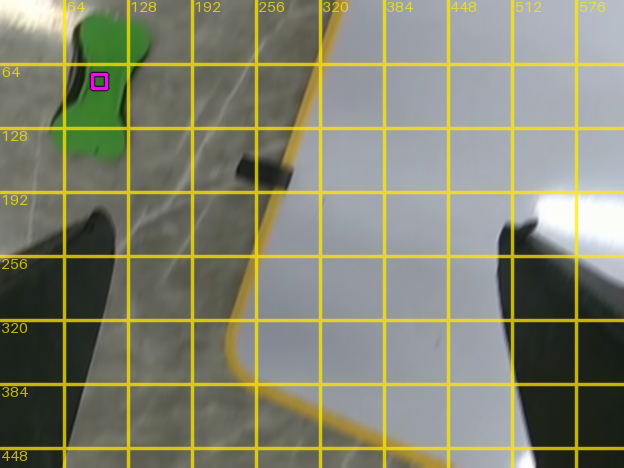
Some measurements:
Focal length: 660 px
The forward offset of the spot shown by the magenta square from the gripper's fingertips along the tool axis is 16.3 cm.
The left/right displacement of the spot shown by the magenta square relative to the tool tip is 11.6 cm left.
